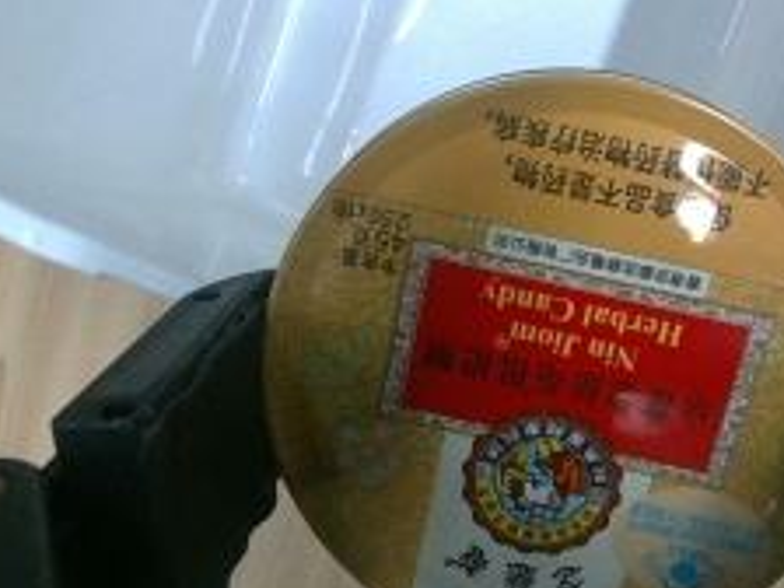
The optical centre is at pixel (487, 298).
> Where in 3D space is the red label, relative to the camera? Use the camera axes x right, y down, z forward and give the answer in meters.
0.005, 0.005, 0.084
